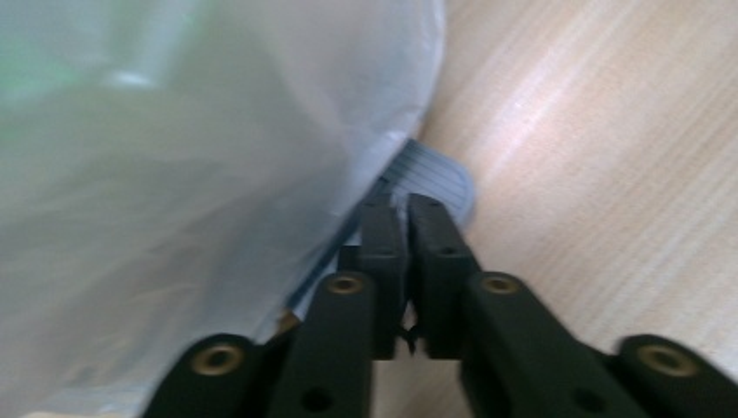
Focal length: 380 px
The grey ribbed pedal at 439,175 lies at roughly 104 mm from the camera.
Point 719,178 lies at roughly 101 mm from the camera.
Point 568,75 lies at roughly 134 mm from the camera.
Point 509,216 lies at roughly 122 mm from the camera.
